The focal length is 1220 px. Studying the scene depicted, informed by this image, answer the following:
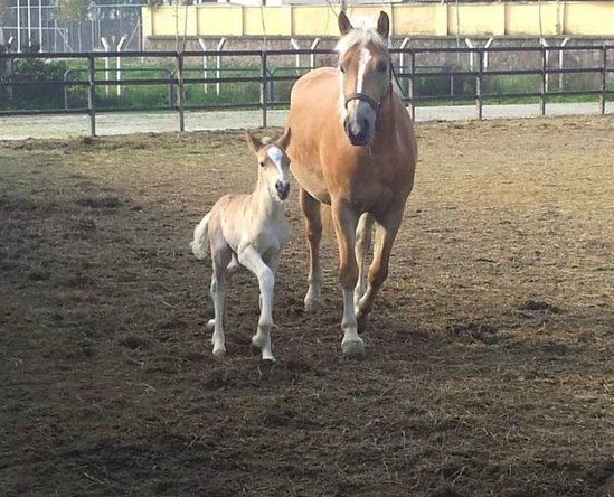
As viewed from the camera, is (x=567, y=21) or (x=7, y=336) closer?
(x=7, y=336)

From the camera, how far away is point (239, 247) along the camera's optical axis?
6.39 metres

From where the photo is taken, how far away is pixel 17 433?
5.15m

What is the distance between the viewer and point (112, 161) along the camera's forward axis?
15825 millimetres

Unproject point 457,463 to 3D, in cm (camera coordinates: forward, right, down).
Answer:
(471, 59, 83)

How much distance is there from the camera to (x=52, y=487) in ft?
14.8

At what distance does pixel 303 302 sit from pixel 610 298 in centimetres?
197

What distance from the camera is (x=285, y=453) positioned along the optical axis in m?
4.89

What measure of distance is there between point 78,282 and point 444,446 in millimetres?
3919

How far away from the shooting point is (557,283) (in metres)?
8.23

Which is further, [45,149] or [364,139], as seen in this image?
[45,149]

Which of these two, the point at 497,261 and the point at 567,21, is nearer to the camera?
the point at 497,261

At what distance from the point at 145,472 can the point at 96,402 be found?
100cm

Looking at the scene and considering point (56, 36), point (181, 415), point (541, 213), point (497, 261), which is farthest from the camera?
point (56, 36)

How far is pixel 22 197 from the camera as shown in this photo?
12.3 meters

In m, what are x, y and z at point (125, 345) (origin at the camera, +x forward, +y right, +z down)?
(6.65, -0.99, 0.53)

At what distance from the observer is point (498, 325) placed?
712 centimetres

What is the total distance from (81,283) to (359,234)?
6.30 ft

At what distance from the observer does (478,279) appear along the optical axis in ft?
27.6

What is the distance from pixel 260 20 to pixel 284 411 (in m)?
43.4

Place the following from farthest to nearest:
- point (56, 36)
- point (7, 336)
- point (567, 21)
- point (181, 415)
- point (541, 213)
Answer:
point (56, 36) → point (567, 21) → point (541, 213) → point (7, 336) → point (181, 415)

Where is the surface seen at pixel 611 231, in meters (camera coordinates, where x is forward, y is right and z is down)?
(10.31, 2.58, -0.15)

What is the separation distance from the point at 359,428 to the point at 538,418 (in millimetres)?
806
